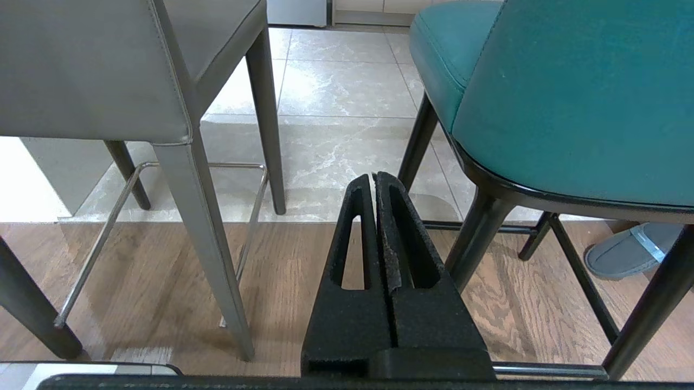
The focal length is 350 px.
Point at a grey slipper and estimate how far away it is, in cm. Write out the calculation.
Location: (631, 249)
Endpoints: (627, 229), (645, 272)
Span in pixels = √((645 - 627)² + (272 - 229)²) = 47 px
True span ≈ 10.6 cm
Depth = focal length · true span / span in pixels = 350 · 10.6 / 47 = 78.9 cm
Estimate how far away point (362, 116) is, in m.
1.387
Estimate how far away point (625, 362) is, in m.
0.557
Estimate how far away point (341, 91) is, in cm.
153.6
